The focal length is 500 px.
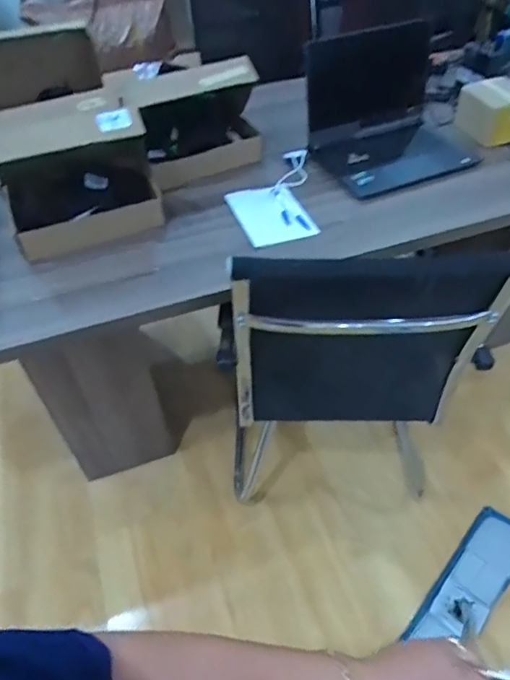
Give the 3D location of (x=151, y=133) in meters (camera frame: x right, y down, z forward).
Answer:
(-0.233, -0.463, 1.134)

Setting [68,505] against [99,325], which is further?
[68,505]

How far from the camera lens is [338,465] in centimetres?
154.7

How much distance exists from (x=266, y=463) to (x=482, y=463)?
2.152ft

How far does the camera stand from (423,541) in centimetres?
141.7

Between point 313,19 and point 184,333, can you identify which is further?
point 313,19

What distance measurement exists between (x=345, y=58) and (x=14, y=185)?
788 millimetres

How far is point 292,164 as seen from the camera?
1.23 meters

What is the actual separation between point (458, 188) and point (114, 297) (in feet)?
2.61

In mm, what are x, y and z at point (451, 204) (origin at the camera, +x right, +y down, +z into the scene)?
(428, -295, 1101)

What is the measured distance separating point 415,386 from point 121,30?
207.1cm

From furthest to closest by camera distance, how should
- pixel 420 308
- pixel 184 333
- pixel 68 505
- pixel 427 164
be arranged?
1. pixel 184 333
2. pixel 68 505
3. pixel 427 164
4. pixel 420 308

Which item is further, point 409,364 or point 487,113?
point 487,113

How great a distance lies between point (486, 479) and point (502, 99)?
41.18 inches

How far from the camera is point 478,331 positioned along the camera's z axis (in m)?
0.88

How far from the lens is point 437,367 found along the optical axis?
3.265 ft

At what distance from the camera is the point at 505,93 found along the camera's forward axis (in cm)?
122.4

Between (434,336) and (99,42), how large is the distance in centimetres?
211.6

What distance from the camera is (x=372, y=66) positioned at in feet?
4.00

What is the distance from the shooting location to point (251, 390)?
106.9cm

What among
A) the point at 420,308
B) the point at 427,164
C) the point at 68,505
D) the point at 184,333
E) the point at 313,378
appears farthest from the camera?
the point at 184,333

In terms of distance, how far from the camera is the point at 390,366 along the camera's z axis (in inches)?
39.75

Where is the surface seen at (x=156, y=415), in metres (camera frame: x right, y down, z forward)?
(-0.279, 0.214, 1.428)
